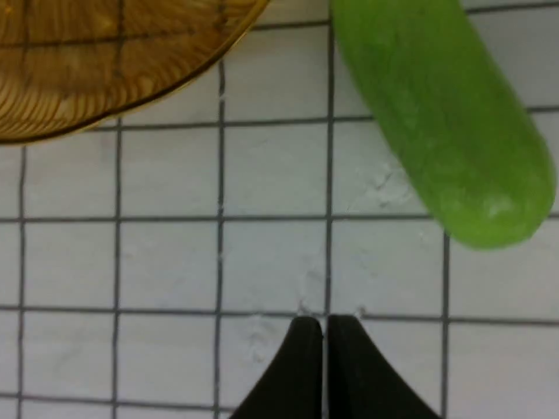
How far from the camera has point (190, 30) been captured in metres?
0.24

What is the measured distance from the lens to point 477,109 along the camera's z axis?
0.17 m

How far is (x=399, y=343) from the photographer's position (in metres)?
0.22

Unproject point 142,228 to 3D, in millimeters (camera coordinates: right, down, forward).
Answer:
(-62, 9, 245)

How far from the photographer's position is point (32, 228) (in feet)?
0.84

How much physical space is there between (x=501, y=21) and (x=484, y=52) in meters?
0.04

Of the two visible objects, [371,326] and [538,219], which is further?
[371,326]

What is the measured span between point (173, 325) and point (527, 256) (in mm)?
155

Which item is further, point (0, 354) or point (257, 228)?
point (0, 354)

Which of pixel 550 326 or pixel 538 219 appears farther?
pixel 550 326

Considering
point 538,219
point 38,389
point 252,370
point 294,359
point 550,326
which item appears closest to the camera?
point 294,359

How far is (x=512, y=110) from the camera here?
17.7 cm

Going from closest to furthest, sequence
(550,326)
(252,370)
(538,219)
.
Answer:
1. (538,219)
2. (550,326)
3. (252,370)

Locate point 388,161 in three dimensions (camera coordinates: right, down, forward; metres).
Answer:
(0.046, -0.020, 0.222)

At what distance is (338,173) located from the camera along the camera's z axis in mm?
226

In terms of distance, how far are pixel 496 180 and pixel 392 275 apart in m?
0.07

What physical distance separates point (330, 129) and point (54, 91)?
0.414 ft

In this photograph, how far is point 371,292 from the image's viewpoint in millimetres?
222

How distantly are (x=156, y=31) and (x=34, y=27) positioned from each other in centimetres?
6.1

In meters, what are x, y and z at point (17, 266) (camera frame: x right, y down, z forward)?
(-0.124, 0.027, 0.258)

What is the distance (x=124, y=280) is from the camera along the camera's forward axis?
0.808 ft

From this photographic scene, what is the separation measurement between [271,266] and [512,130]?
112 millimetres

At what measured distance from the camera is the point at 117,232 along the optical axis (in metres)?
0.25
